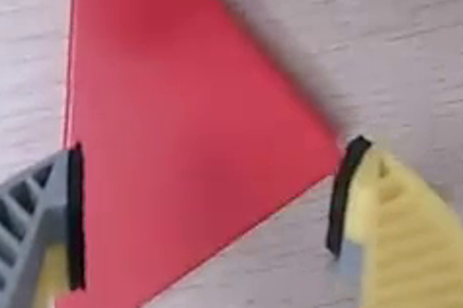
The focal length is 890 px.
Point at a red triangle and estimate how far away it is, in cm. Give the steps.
Location: (198, 135)
Edge pixels: (70, 105), (321, 118)
Size in pixels = sqrt((321 - 70)^2 + (118 - 105)^2) = 251 px
Physical size: about 4.3 cm
Distance from the camera = focal length * physical size / size in pixels = 890 * 4.3 / 251 = 15.2 cm
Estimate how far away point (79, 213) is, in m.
0.118
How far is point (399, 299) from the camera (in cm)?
10.0
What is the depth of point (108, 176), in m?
0.156
